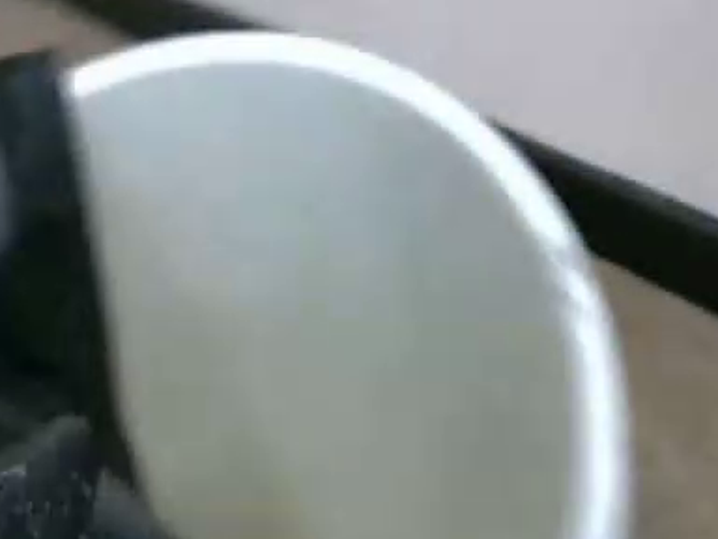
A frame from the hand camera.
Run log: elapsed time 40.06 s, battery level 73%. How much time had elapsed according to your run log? The elapsed time was 40.06 s.
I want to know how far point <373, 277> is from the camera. 35.7 cm.
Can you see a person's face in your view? No, there is no face in view.
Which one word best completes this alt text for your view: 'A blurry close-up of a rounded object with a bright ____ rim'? White
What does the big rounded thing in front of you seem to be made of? It seems to be made of something smooth, such as plastic or glass, though the blur makes it hard to be sure.
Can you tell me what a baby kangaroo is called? A joey
